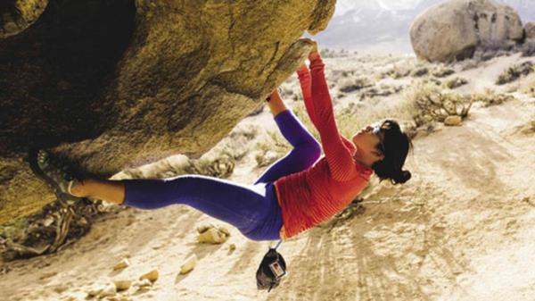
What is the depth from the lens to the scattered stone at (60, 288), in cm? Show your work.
Opposite edges: (54, 291), (67, 285)
Actual size parallel to the image plane ~ 16.3 cm
Size in pixels = sqrt((67 - 54)**2 + (291 - 285)**2) = 14 px
Focal length ~ 400 px
Depth = focal length * actual size / size in pixels = 400 * 16.3 / 14 = 465.7 cm
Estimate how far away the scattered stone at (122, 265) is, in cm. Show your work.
Opposite edges: (113, 269), (129, 260)
Actual size parallel to the image plane ~ 22.8 cm
Size in pixels = sqrt((129 - 113)**2 + (269 - 260)**2) = 18 px
Depth = focal length * actual size / size in pixels = 400 * 22.8 / 18 = 506.7 cm
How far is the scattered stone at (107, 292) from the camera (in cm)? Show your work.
Opposite edges: (96, 296), (116, 291)
Actual size parallel to the image plane ~ 21.6 cm
Size in pixels = sqrt((116 - 96)**2 + (296 - 291)**2) = 21 px
Depth = focal length * actual size / size in pixels = 400 * 21.6 / 21 = 411.4 cm
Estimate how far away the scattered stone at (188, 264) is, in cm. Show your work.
Opposite edges: (179, 274), (197, 257)
Actual size parallel to the image plane ~ 29.0 cm
Size in pixels = sqrt((197 - 179)**2 + (274 - 257)**2) = 25 px
Depth = focal length * actual size / size in pixels = 400 * 29.0 / 25 = 464.0 cm
